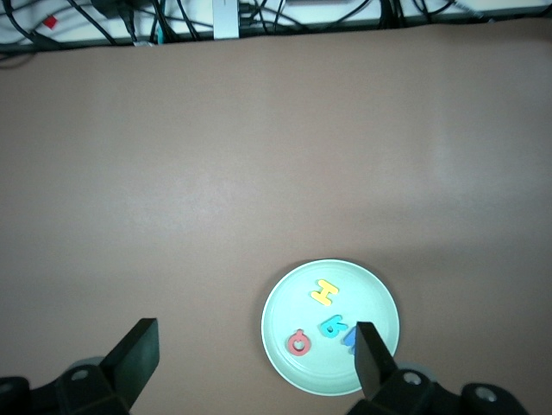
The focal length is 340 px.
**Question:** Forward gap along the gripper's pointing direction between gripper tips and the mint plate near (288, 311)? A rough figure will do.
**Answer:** 0.33 m

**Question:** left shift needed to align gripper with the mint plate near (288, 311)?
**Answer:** no

